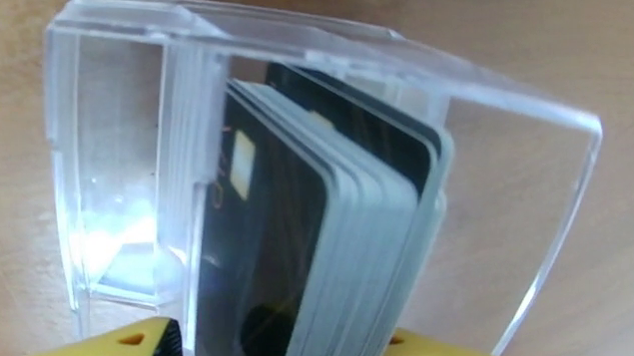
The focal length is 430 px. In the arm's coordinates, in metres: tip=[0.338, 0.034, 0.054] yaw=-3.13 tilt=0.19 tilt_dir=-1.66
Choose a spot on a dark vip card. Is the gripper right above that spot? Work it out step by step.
Dark vip card: at (266, 199)
Where the gripper would land: (277, 229)
Error right in the picture ≈ -0.004 m
Error up in the picture ≈ 0.041 m
Picture right, in the arm's axes = (cos(yaw), sin(yaw)) = (cos(-3.13), sin(-3.13)) = (-1.000, -0.012)
Picture up, in the arm's axes = (-sin(yaw), cos(yaw)) = (0.012, -1.000)
Move = error right · picture right + error up · picture up = -0.004 · (-1.000, -0.012) + 0.041 · (0.012, -1.000) = (0.004, -0.041) m
Goal = tip + move = (0.338, 0.034) + (0.004, -0.041) = (0.342, -0.007) m
Distance to move = √(0.004² + (-0.041)²) = 0.041 m
Lined up (within 0.02 m)? 0.041 ≥ 0.02, so no
